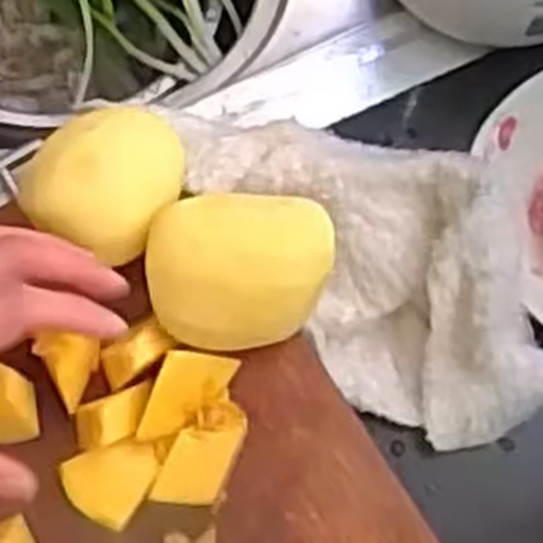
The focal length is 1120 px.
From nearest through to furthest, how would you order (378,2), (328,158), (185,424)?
(185,424) < (328,158) < (378,2)

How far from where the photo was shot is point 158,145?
527 mm

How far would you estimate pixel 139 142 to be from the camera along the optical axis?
527 millimetres

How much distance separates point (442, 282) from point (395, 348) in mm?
45

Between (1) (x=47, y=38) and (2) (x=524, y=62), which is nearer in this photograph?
(2) (x=524, y=62)

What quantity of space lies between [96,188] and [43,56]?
28.3 centimetres

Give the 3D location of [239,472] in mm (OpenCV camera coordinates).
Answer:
(-16, 94, 542)

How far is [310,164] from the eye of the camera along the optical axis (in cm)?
58.3

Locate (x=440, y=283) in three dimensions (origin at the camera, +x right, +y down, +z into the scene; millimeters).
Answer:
(82, 5, 563)

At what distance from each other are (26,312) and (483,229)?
0.749 ft

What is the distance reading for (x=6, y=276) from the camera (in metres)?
0.45

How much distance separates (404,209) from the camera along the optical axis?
579 mm

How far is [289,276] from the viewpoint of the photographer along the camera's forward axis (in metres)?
0.51

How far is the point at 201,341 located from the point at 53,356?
2.71 inches

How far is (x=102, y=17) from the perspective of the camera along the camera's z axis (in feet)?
2.56

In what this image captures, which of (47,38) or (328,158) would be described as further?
(47,38)

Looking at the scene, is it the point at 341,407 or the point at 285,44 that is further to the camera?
the point at 285,44

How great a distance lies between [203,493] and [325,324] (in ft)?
0.37

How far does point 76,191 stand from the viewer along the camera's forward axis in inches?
20.45

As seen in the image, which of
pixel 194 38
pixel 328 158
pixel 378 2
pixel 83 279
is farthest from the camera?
pixel 194 38

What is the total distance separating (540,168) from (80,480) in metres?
0.29

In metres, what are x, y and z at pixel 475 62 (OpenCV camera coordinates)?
(0.115, -0.118, 0.638)

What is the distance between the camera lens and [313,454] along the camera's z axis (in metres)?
0.54
